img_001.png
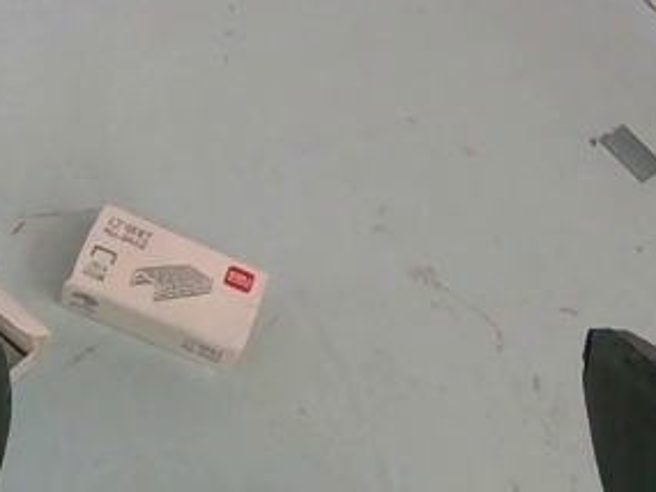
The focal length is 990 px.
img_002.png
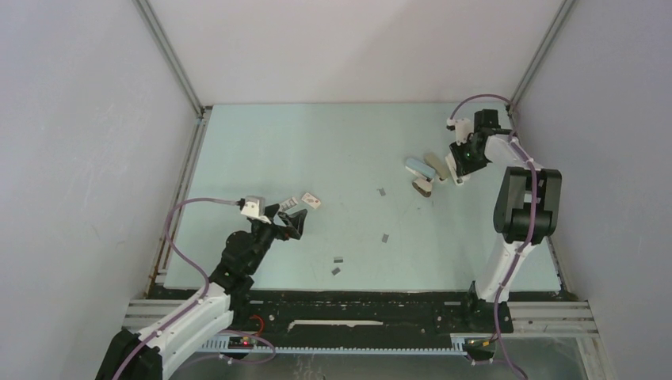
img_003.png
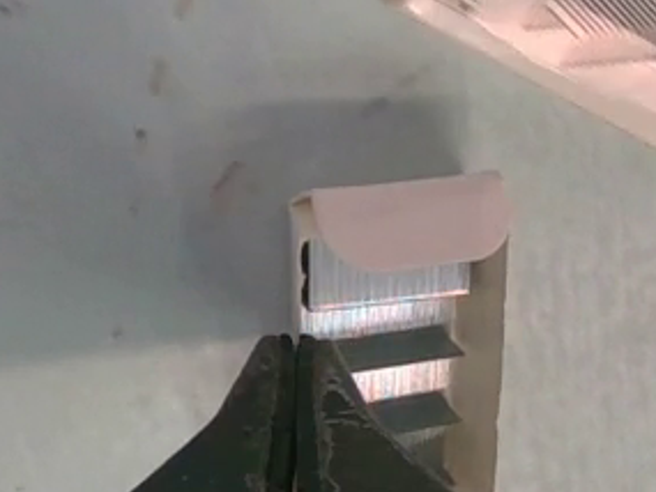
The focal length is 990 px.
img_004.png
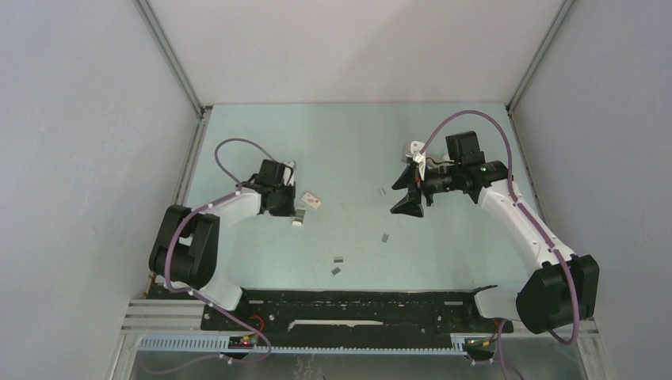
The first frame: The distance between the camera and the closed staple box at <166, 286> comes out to 28.6 centimeters.
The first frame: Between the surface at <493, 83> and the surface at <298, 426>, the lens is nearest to the surface at <298, 426>.
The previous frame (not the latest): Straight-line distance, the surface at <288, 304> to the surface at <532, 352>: 4.5 centimeters.
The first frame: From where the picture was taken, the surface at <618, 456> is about 13.6 centimeters away.
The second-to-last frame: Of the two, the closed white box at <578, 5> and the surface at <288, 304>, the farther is the surface at <288, 304>.
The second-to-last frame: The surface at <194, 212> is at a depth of 14.8 centimeters.
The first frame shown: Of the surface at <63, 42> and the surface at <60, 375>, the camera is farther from the surface at <63, 42>.
